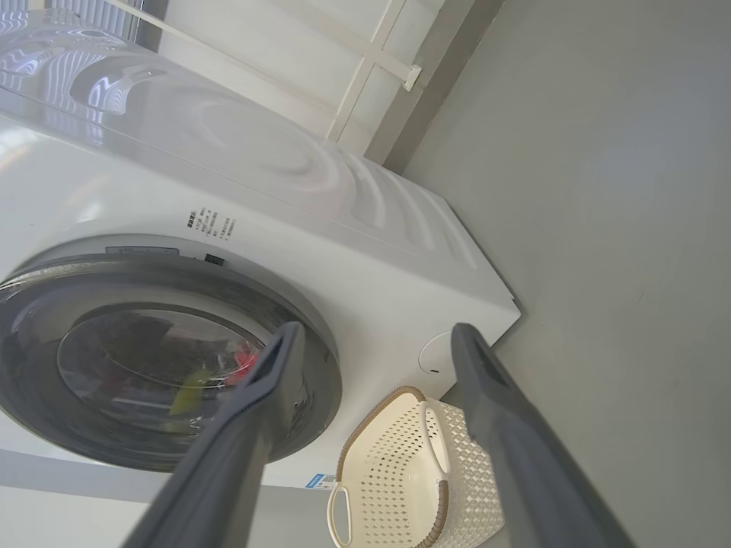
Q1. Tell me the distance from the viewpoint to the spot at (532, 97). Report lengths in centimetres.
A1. Roughly 67.7 centimetres.

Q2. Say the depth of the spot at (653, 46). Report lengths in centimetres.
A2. I'd say 48.0 centimetres.

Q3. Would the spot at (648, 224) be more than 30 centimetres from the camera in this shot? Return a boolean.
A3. true

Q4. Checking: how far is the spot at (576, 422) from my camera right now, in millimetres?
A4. I'd say 433 millimetres.

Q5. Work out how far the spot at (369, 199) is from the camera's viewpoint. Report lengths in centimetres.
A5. Maybe 55.0 centimetres.

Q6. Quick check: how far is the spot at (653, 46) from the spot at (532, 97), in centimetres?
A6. My estimate is 21.4 centimetres.

